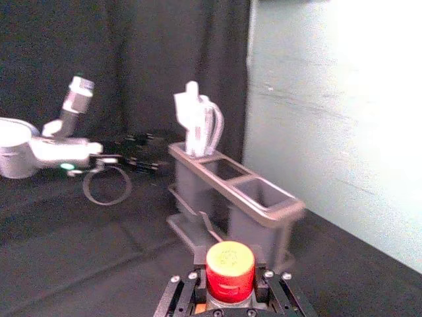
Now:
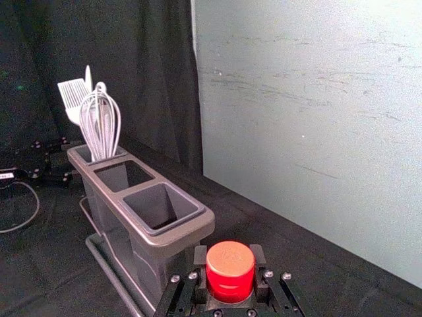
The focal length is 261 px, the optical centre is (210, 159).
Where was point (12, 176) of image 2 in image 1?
[114, 161]
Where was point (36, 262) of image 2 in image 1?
[131, 231]
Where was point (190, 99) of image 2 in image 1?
[238, 109]
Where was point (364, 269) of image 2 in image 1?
[402, 269]
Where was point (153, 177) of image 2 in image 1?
[247, 173]
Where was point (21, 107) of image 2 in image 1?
[99, 104]
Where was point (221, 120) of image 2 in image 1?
[266, 131]
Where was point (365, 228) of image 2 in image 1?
[398, 243]
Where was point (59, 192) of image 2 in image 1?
[135, 179]
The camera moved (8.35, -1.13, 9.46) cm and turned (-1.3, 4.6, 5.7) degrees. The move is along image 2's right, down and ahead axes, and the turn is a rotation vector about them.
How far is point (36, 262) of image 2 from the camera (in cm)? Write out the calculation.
In image 1: (131, 231)
Lens distortion: small
With the camera's turn undone = (131, 231) rotated by (1.3, -4.6, -5.7) degrees = (116, 235)
Disparity in x = 116 − 36 = 80 px
Pixels from centre = 116 − 210 = -94 px
Depth = (focal length × move right − pixels from centre × move ahead) / disparity = (261 × 8.35 − (-94) × 9.46) / 80 = (2179.35 − (-889.24)) / 80 = 3068.59 / 80 = 38.4 cm
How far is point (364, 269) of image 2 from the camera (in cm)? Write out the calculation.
In image 1: (402, 269)
Lens distortion: small
With the camera's turn undone = (402, 269) rotated by (1.3, -4.6, -5.7) degrees = (379, 239)
Disparity in y = 239 − 269 = -30 px
Pixels from centre = 239 − 159 = 80 px
Depth = (focal length × move down − pixels from centre × move ahead) / disparity = (261 × (-1.13) − 80 × 9.46) / (-30) = (-294.93 − 756.8) / (-30) = -1051.73 / (-30) = 35.1 cm
